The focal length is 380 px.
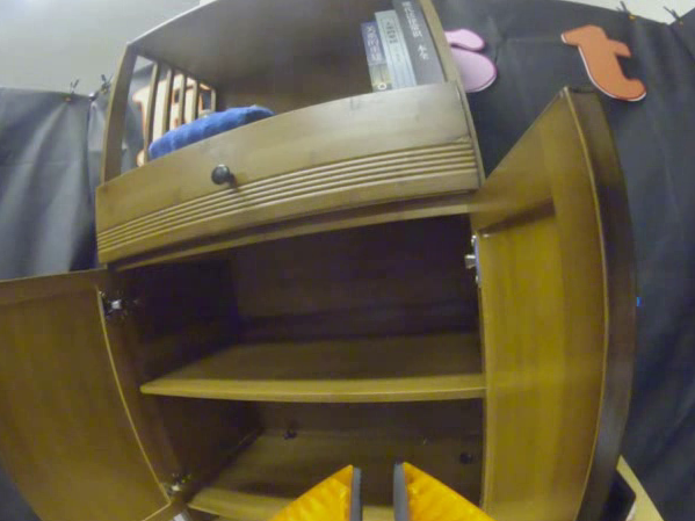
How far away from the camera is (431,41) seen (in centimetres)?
45.3

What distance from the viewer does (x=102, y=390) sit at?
0.442m

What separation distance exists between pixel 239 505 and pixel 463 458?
0.441m

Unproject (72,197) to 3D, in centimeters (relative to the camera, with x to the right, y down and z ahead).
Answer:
(-76.3, -23.4, 81.6)

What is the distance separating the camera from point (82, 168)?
865mm

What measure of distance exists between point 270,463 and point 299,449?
0.081m

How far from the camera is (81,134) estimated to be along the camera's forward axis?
88.1 cm

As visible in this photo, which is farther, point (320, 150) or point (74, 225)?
point (74, 225)

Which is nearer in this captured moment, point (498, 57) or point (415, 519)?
point (415, 519)

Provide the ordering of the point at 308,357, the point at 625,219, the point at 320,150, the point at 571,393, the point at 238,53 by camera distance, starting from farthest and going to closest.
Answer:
1. the point at 238,53
2. the point at 308,357
3. the point at 320,150
4. the point at 571,393
5. the point at 625,219

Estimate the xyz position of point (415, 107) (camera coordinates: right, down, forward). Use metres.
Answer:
(0.069, -0.189, 0.364)

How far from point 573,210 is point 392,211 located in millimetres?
278

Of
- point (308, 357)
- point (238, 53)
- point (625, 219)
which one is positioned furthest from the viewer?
point (238, 53)

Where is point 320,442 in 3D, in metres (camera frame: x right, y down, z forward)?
(-0.066, 0.462, 0.741)

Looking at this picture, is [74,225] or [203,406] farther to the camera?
[74,225]

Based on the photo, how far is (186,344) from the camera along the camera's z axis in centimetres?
64.6

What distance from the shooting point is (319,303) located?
759 mm

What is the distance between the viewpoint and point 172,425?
1.812 feet

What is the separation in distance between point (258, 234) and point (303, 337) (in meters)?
0.410

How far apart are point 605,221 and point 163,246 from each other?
1.610ft

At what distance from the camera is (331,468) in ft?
2.054

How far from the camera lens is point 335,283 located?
0.752 metres

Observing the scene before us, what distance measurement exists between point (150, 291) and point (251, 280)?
0.255 m
